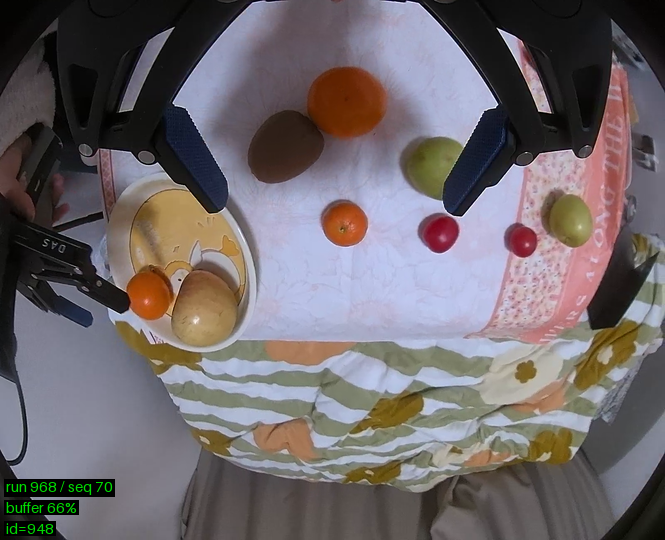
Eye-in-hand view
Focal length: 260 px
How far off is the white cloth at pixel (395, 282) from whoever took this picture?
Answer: 24.7 cm
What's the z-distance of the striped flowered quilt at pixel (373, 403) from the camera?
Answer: 52.1 cm
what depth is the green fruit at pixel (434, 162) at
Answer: 15.6 cm
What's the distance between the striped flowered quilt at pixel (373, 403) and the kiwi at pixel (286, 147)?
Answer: 52.2 cm
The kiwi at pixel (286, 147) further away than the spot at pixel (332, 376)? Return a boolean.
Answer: false
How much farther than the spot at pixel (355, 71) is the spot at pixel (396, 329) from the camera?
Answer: 15.3 cm
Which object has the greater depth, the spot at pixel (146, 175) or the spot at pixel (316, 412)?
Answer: the spot at pixel (316, 412)
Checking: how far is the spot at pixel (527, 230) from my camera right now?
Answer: 19.5 cm
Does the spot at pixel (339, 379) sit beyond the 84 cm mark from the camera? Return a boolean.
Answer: false
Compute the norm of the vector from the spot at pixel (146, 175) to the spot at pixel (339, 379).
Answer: 51.6 cm
